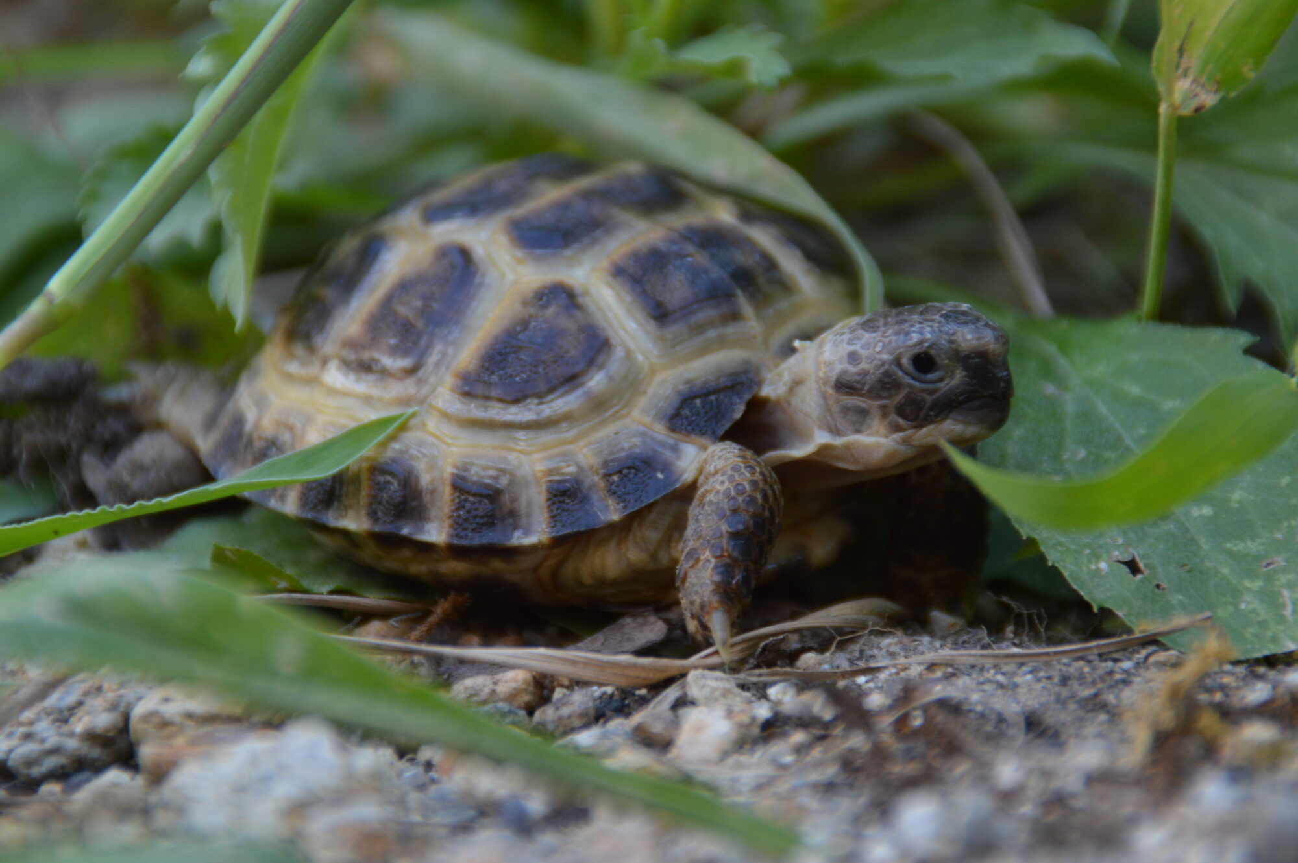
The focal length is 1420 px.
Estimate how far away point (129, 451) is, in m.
0.240
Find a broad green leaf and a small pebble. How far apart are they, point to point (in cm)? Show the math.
Broad green leaf: pixel (612, 118), depth ≈ 25.5 cm
Small pebble: pixel (502, 689), depth ≈ 18.5 cm
Difference in the image plane ≈ 9.0 cm
Depth difference = 25.5 − 18.5 = 7.0 cm
Total distance = √(difference in the image plane² + depth difference²) = √(9.0² + 7.0²) = 11.4 cm
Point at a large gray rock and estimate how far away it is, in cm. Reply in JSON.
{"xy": [279, 784], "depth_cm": 15.5}
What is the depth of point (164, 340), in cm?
24.6
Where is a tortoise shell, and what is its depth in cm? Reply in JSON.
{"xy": [531, 352], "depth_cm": 21.2}
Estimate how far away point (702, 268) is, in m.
0.220
